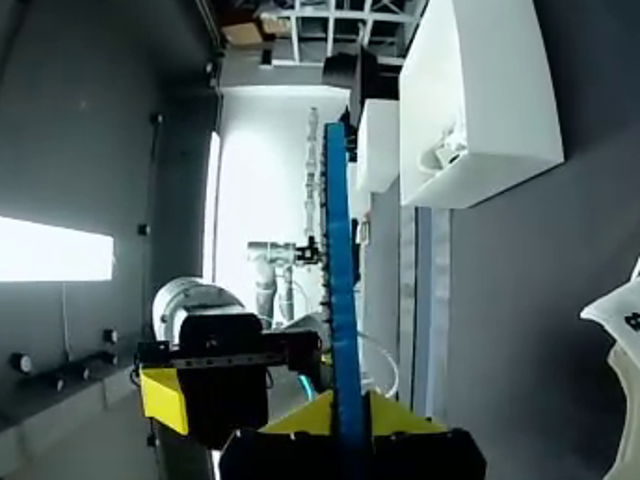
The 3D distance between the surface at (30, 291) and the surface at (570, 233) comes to 3405 millimeters.
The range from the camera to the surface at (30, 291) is 2502 millimeters.
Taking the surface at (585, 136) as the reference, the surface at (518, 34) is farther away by 60 millimeters.
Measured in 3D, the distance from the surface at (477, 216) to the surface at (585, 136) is 356 millimeters.
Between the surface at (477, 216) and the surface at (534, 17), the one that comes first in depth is the surface at (534, 17).
